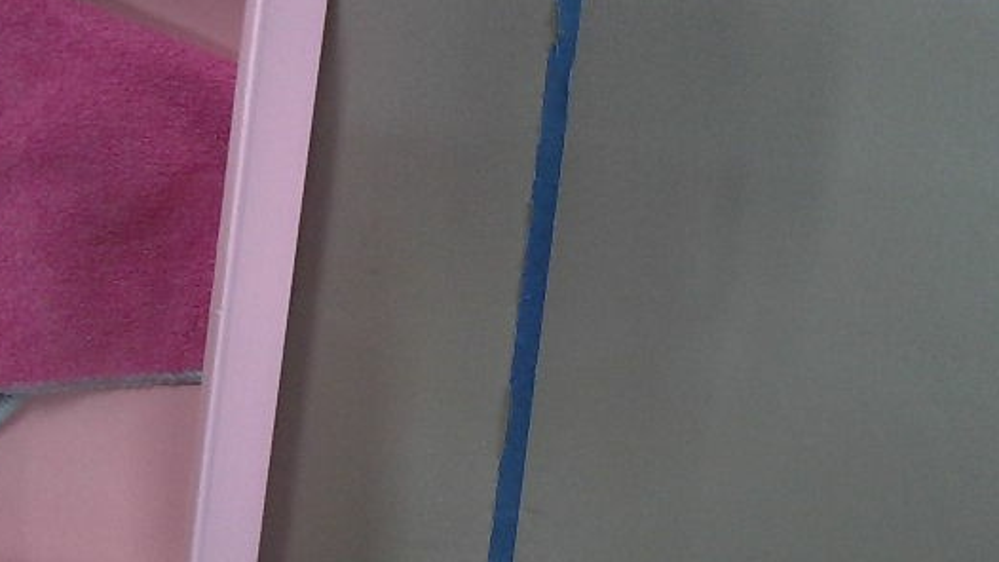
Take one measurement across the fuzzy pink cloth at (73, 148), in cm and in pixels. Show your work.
Actual span ≈ 14.6 cm
Edge pixels: (73, 0), (73, 382)
Span in pixels = 382 − 0 = 382 px
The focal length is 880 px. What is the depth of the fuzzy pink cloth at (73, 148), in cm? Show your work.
Distance = focal length × actual span / span in pixels = 880 × 14.6 / 382 = 33.6 cm
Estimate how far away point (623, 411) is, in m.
0.345
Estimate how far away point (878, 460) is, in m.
0.346
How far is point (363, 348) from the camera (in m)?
0.344
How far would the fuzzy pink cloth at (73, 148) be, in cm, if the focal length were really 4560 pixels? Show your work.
Distance = focal length × actual span / span in pixels = 4560 × 14.6 / 382 = 174.3 cm
